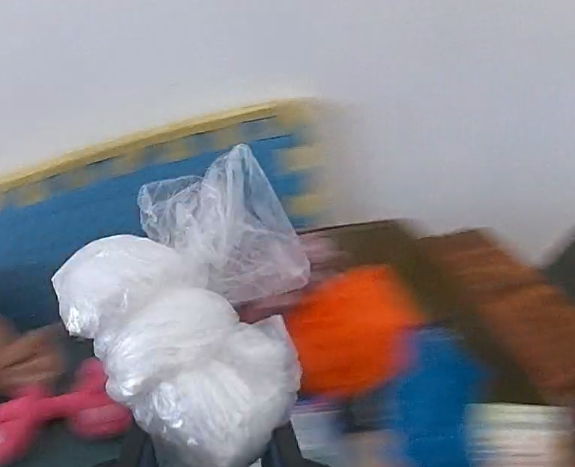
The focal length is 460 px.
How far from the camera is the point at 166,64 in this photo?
386 millimetres

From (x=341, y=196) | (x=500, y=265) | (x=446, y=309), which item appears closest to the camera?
(x=446, y=309)

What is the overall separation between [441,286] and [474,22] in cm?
30.9

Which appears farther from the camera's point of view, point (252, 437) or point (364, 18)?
point (364, 18)

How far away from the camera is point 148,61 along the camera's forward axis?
381 mm

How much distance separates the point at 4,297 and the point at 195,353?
0.39 m

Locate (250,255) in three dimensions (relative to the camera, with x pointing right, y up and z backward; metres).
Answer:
(-0.012, -0.007, -0.153)

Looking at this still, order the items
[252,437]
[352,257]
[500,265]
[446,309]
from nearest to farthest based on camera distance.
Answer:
[252,437] → [446,309] → [352,257] → [500,265]

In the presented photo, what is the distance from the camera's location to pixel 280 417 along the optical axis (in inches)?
4.42

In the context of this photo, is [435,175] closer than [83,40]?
No

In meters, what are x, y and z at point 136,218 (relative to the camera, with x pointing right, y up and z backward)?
(-0.138, 0.016, -0.412)

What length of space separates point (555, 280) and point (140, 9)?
66.5cm

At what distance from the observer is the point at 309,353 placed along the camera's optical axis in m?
0.24

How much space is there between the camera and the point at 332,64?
1.397ft

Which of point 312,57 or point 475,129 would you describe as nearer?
point 312,57

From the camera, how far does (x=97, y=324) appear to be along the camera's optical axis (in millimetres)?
119

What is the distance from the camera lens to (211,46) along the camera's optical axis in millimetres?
391

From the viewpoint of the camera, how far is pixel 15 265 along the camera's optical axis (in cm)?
39.1

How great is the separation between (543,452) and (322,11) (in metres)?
0.39

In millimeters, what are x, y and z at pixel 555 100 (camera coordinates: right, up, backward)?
(348, 181, -505)

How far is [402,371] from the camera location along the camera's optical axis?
0.739 ft

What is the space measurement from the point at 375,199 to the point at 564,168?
303 mm

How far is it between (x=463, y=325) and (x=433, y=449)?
0.436 feet
